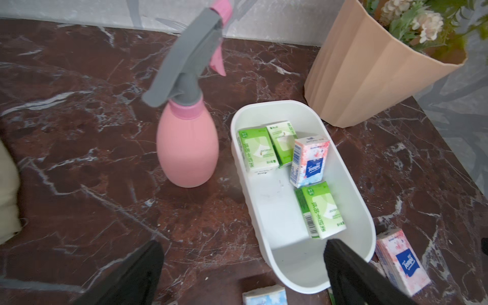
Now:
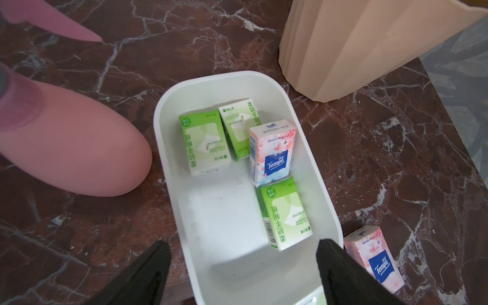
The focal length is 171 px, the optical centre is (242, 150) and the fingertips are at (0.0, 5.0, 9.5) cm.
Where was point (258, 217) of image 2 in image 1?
[299, 214]
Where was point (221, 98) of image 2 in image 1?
[267, 120]
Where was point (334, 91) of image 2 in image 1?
[351, 119]
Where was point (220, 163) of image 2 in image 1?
[270, 166]
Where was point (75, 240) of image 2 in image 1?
[161, 219]
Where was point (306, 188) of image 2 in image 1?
[339, 190]
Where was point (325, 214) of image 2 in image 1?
[357, 210]
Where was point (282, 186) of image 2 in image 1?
[318, 187]
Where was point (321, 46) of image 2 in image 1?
[342, 85]
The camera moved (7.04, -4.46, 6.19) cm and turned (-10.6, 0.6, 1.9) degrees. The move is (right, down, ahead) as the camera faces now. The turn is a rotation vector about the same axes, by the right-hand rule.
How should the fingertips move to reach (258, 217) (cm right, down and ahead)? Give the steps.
Same point in image 1: (299, 214)
Lens distortion: small
Without the rotation = (299, 214) rotated by (10.6, -0.6, -1.9) degrees = (296, 178)
Parallax in y = 178 − 217 = -39 px
Pixels from centre = 178 − 150 = 28 px
Depth = (focal length × move down − pixels from centre × move ahead) / parallax = (171 × (-4.46) − 28 × 6.19) / (-39) = (-762.66 − 173.32) / (-39) = -935.98 / (-39) = 24.0 cm
Right of the camera ≈ 2.2 cm
Down from the camera ≈ 8.8 cm
From the fingertips = (right, down, depth) − fingertips = (2.2, 8.8, 24.0) − (0.0, 5.0, 9.5) = (2.2, 3.8, 14.5) cm
If I closed now, would that point be between the fingertips? no
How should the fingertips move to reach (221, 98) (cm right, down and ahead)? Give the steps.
Same point in image 1: (267, 120)
Lens distortion: small
Without the rotation = (267, 120) rotated by (10.6, -0.6, -1.9) degrees = (265, 85)
Parallax in x = 265 − 221 = 44 px
Pixels from centre = 265 − 242 = 23 px
Depth = (focal length × move right − pixels from centre × move ahead) / parallax = (171 × 7.04 − 23 × 6.19) / 44 = (1203.84 − 142.37) / 44 = 1061.47 / 44 = 24.1 cm
Right of the camera ≈ -3.1 cm
Down from the camera ≈ -6.8 cm
From the fingertips = (right, down, depth) − fingertips = (-3.1, -6.8, 24.1) − (0.0, 5.0, 9.5) = (-3.1, -11.8, 14.6) cm
If I closed now, would that point be between the fingertips? no
